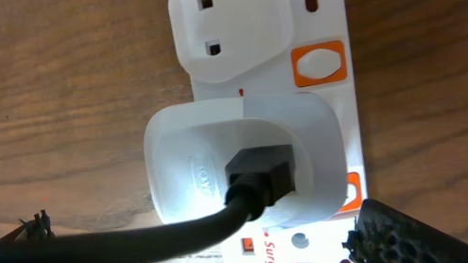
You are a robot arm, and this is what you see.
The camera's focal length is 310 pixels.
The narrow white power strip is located 8.9 cm from the end effector's fingertips.
